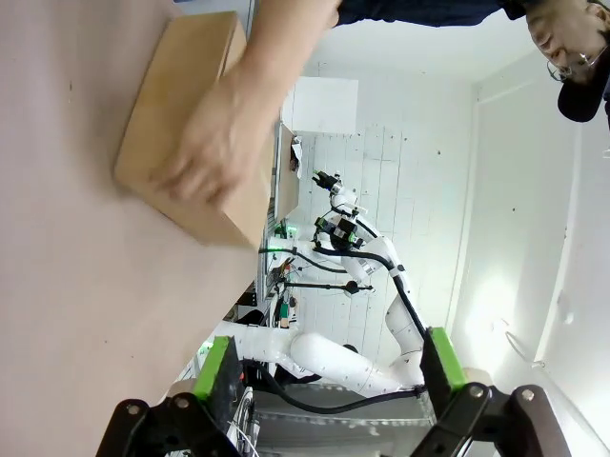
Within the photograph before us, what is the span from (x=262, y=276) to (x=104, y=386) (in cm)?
169.1

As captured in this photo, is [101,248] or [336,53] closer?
[101,248]

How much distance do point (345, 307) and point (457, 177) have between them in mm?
1746

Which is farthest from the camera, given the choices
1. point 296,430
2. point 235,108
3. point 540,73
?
point 296,430

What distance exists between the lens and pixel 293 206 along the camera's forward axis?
2.62 meters

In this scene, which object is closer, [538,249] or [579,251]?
[579,251]

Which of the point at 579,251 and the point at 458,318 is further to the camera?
the point at 458,318

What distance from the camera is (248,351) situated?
0.96m

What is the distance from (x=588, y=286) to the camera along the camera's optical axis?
141.0 centimetres

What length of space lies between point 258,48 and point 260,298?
1.86 metres

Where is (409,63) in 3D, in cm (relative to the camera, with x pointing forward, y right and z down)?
(266.6, 90.8, -148.1)

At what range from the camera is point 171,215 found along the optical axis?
1.482 ft

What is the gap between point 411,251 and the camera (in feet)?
10.83

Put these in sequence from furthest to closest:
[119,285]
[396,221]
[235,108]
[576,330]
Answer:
[396,221], [576,330], [119,285], [235,108]

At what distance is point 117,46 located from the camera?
0.969ft

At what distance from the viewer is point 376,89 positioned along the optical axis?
3.06 m

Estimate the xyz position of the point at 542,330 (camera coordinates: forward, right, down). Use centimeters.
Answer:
(176.7, 150.5, 61.5)

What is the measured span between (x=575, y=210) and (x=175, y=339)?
207.2 cm

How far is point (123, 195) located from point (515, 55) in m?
2.73

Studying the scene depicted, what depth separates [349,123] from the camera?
2167 mm

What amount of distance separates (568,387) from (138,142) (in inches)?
88.53

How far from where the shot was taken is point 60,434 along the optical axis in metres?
0.23

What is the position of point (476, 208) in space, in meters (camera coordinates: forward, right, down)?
(2.978, 1.608, -0.241)
